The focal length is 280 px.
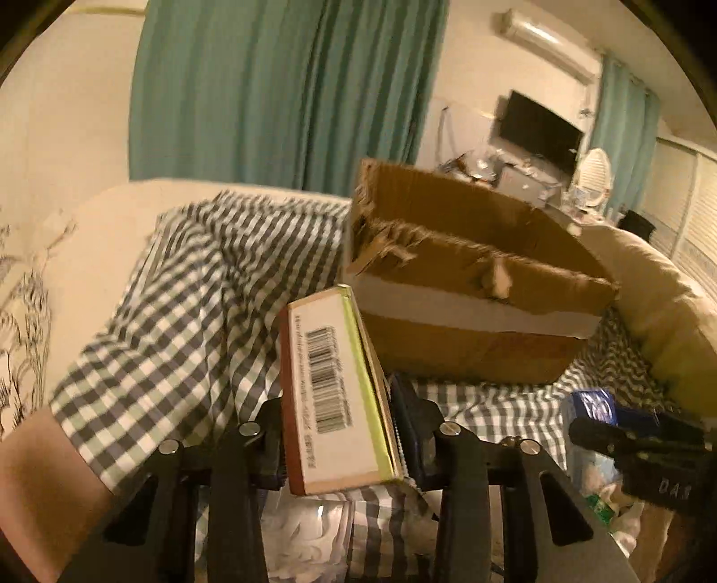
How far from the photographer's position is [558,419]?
212mm

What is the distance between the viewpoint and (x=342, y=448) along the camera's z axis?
0.065 meters

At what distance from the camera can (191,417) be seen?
0.135 meters

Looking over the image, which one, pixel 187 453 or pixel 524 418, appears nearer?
pixel 187 453

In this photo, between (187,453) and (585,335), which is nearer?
(187,453)

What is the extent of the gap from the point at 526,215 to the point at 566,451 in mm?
304

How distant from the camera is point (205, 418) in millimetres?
144

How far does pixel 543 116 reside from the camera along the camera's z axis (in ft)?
4.466

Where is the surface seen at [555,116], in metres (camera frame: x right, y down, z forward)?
(1.526, -1.430, 1.319)

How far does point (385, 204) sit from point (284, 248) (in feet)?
0.475

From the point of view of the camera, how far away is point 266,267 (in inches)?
11.39

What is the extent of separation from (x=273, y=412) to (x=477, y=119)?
224.2 cm

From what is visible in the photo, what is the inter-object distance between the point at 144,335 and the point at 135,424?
0.218 feet

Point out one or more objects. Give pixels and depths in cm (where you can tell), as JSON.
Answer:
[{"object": "tissue pack", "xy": [591, 403]}, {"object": "open cardboard box", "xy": [471, 287], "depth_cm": 16.0}, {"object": "barcode", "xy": [331, 385]}]

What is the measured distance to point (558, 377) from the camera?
23.2 centimetres

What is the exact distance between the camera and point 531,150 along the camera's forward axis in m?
1.557

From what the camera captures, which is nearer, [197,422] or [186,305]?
[197,422]

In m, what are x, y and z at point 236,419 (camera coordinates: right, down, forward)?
(-0.084, 0.082, 0.169)
